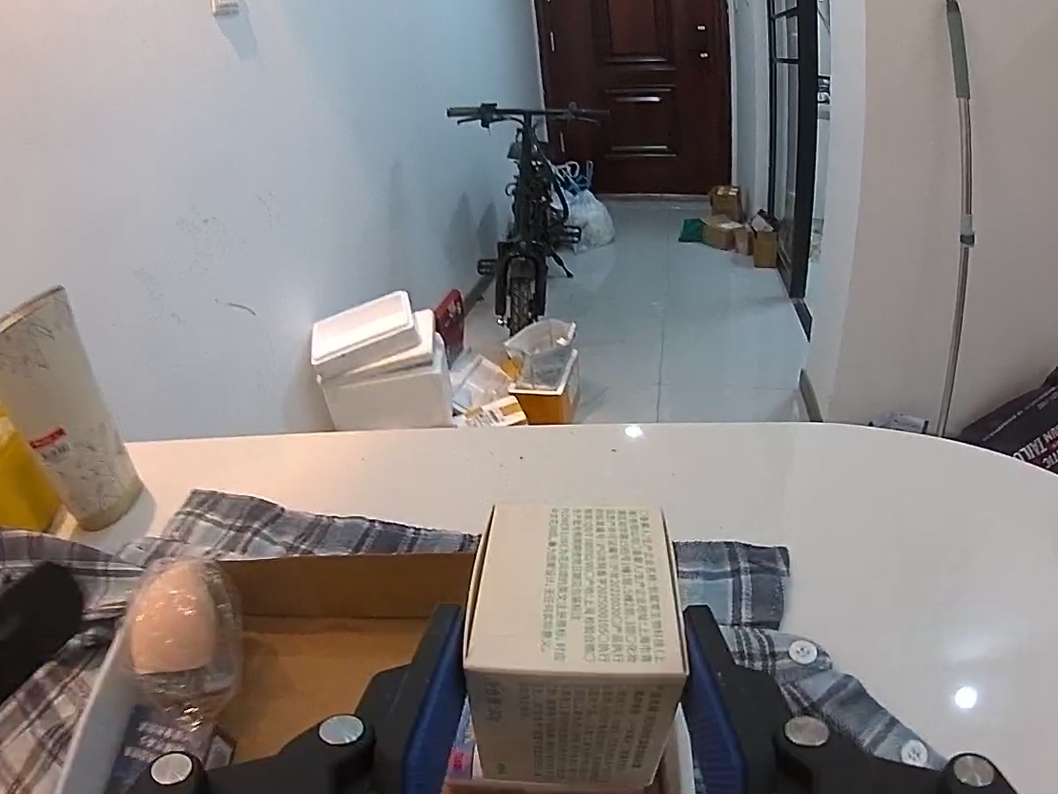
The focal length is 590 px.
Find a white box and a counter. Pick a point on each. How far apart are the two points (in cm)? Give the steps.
White box: pixel (573, 605), depth ≈ 11.3 cm
Counter: pixel (950, 557), depth ≈ 26.1 cm
Offset across the image ≈ 20.5 cm
Depth offset = 26.1 − 11.3 = 14.8 cm
Distance = √(offset across the image² + depth offset²) = √(20.5² + 14.8²) = 25.3 cm
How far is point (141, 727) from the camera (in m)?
0.19
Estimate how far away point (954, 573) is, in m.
0.25
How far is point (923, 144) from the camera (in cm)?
92.2
